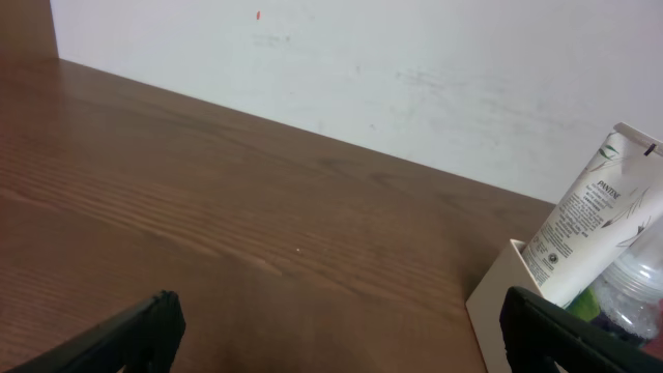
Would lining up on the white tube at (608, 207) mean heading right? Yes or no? Yes.
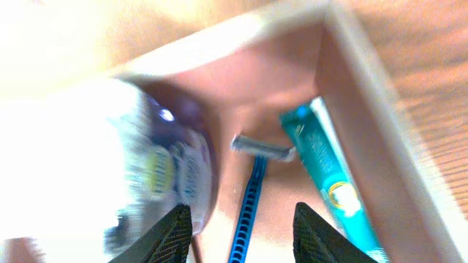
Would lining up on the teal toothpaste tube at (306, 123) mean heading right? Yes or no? Yes.
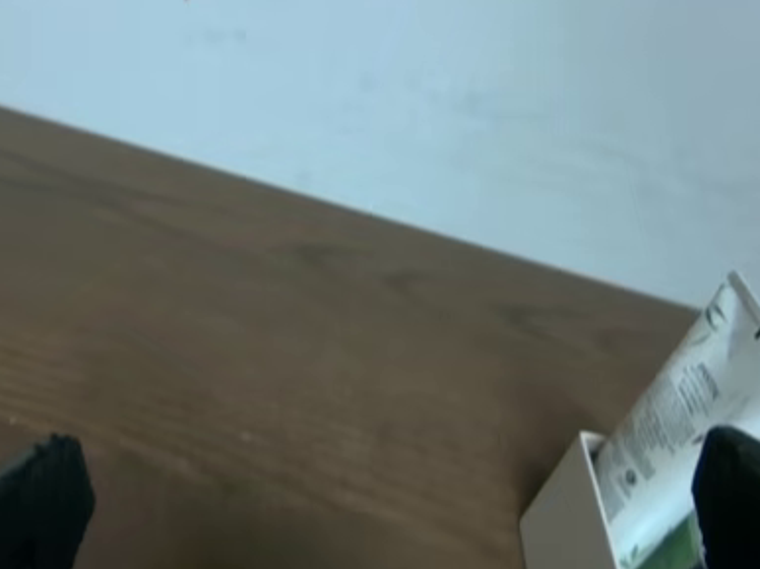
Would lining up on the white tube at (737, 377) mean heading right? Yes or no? Yes.
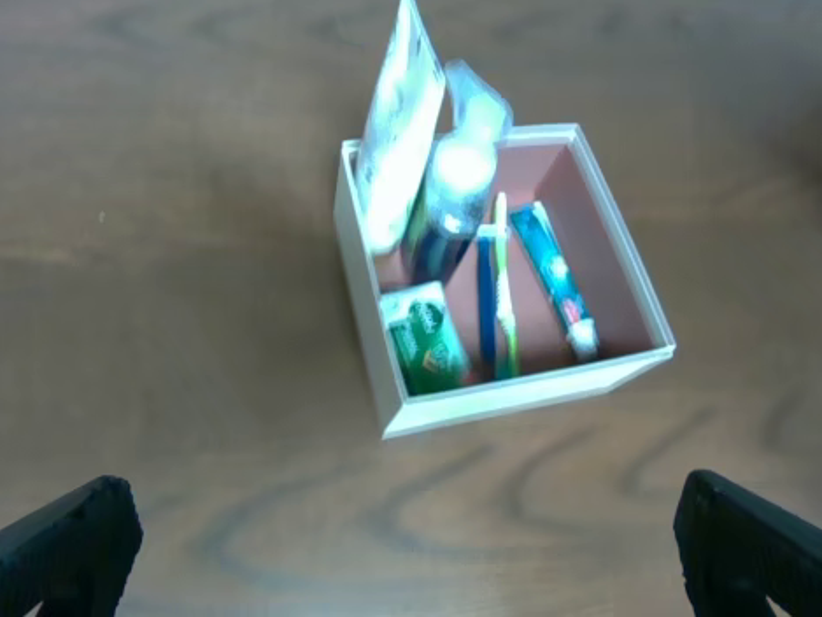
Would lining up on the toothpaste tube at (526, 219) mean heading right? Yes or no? Yes.
